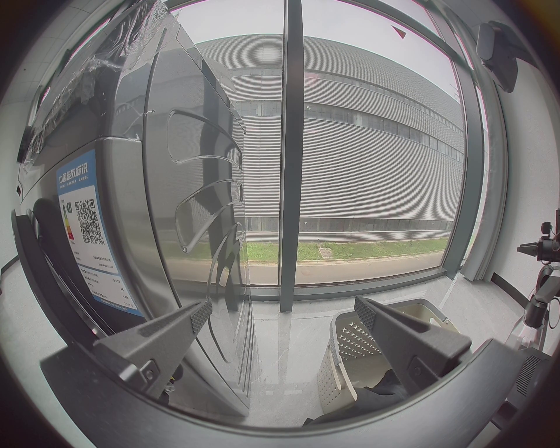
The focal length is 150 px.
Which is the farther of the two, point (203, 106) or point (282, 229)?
point (282, 229)

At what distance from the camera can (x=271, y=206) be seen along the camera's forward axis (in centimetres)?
79.3

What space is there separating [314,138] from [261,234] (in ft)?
1.91

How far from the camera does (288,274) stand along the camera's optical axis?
77.4 cm

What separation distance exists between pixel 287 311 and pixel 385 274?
0.82m

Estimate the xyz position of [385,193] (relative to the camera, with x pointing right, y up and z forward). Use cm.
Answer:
(64.9, 18.8, 80.2)

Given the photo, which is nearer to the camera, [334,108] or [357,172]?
[334,108]

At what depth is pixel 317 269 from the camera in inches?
37.81

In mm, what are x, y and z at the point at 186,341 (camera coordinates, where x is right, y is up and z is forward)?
(-52, -66, 63)

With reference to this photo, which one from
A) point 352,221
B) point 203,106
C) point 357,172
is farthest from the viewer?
point 352,221

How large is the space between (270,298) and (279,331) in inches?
9.10

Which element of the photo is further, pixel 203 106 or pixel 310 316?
pixel 310 316

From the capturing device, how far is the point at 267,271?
0.93 metres

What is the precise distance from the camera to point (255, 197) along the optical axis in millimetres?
777

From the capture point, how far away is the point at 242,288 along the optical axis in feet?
1.18

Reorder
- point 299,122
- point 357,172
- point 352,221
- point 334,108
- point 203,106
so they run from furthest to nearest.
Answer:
1. point 352,221
2. point 357,172
3. point 334,108
4. point 299,122
5. point 203,106

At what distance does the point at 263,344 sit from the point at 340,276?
2.211 feet

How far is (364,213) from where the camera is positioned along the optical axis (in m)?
0.84

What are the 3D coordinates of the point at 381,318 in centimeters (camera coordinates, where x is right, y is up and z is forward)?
(5.5, -5.1, 6.4)

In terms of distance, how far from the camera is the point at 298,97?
20.84 inches

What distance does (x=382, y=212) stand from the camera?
2.762 feet

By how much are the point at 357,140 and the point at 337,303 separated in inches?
36.59

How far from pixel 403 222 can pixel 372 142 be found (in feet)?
1.93
